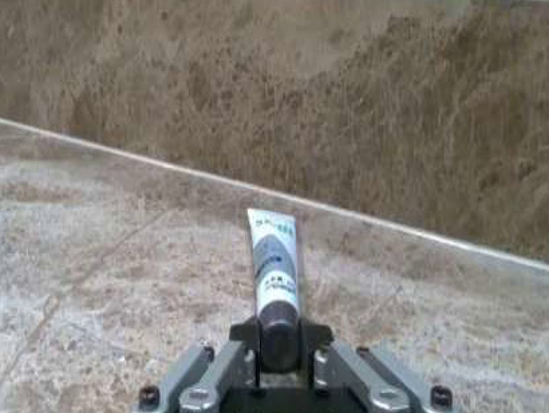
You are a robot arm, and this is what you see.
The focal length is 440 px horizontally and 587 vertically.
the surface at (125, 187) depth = 13.5 in
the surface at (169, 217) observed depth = 12.2 in
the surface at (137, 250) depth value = 11.0 in
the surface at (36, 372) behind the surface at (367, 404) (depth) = 2.4 in
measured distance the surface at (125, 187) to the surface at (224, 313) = 5.9 in
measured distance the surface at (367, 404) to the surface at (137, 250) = 7.3 in
